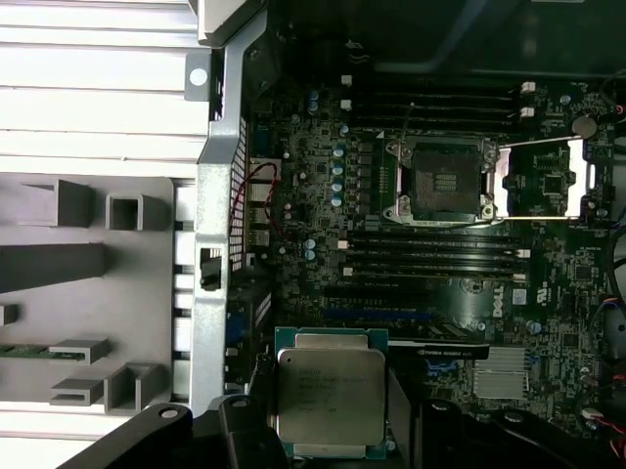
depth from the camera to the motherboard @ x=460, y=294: 33.0 cm
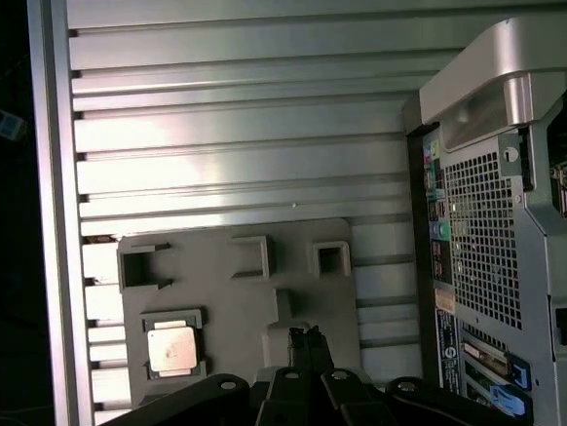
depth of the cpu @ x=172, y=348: 34.5 cm
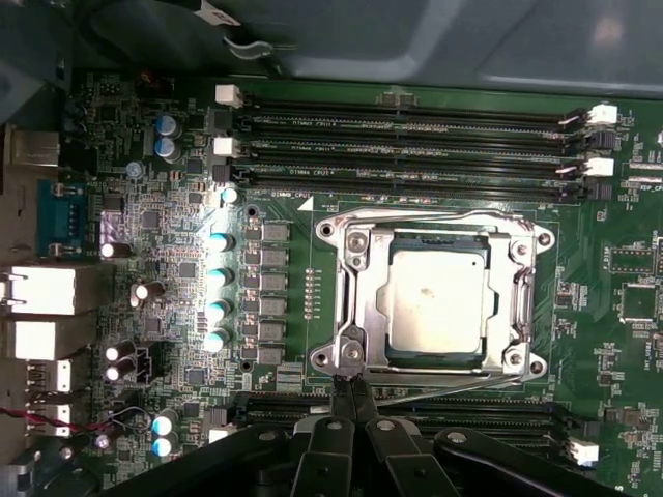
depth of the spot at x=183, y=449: 17.5 cm
